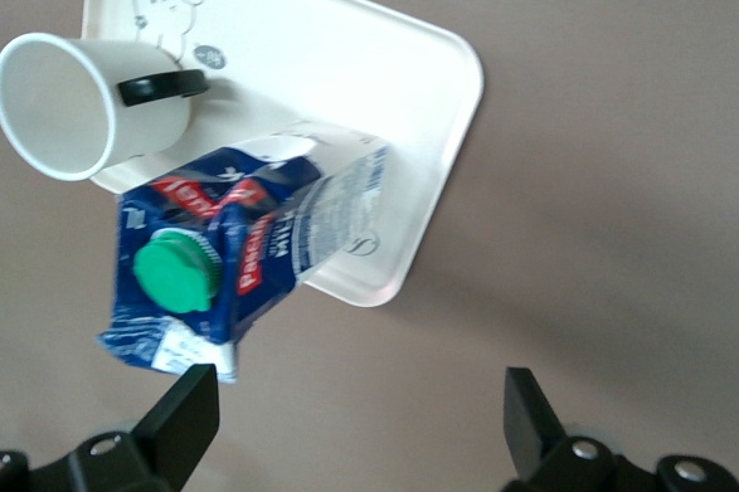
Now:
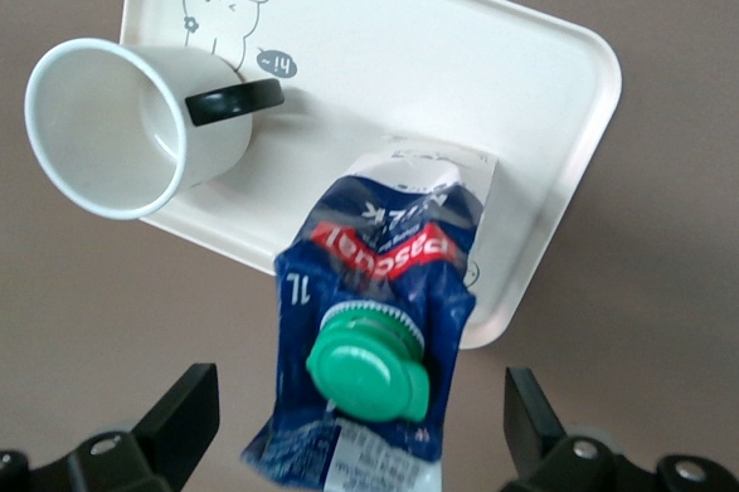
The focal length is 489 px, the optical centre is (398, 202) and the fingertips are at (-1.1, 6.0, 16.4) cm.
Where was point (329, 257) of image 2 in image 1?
[162, 198]
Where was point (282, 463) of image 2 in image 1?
[125, 346]
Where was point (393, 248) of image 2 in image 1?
[224, 197]
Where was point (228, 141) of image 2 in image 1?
[163, 120]
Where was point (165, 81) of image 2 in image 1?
[98, 68]
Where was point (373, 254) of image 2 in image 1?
[211, 202]
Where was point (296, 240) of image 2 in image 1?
[140, 186]
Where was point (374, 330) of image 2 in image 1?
[174, 246]
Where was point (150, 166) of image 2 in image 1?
[96, 139]
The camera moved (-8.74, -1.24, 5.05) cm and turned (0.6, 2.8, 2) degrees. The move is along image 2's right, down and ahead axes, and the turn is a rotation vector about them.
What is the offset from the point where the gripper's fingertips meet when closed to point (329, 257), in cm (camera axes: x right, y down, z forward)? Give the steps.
In image 1: (162, 198)
Lens distortion: small
Corrected for the turn = (162, 198) rotated by (-0.6, -2.8, -2) degrees = (132, 212)
Disparity in x = 132 - 329 = -197 px
Pixels from centre = 132 - 398 = -266 px
Depth = (focal length * move right - pixels from centre * move ahead) / disparity = (489 * (-8.74) - (-266) * 5.05) / (-197) = (-4273.86 - (-1343.3)) / (-197) = -2930.56 / (-197) = 14.9 cm
Right of the camera = (x - centre x) * depth / focal length = (329 - 398) * 14.9 / 489 = -2.1 cm
Down from the camera = (y - centre y) * depth / focal length = (257 - 202) * 14.9 / 489 = 1.7 cm
Offset = (right, down, depth) - fingertips = (-2.1, 1.7, 14.9) - (-1.1, 6.0, 16.4) = (-1.0, -4.3, -1.5) cm
Would the fingertips close on that exact spot? no
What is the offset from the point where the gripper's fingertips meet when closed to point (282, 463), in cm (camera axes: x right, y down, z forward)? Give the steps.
In image 1: (125, 346)
Lens distortion: small
Corrected for the turn = (125, 346) rotated by (-0.6, -2.8, -2) degrees = (97, 366)
Disparity in x = 97 - 282 = -185 px
Pixels from centre = 97 - 398 = -301 px
Depth = (focal length * move right - pixels from centre * move ahead) / disparity = (489 * (-8.74) - (-301) * 5.05) / (-185) = (-4273.86 - (-1520.05)) / (-185) = -2753.81 / (-185) = 14.9 cm
Right of the camera ≈ -3.6 cm
Down from the camera ≈ 8.1 cm
Offset = (right, down, depth) - fingertips = (-3.6, 8.1, 14.9) - (-1.1, 6.0, 16.4) = (-2.5, 2.1, -1.5) cm
Would the fingertips close on that exact spot? no
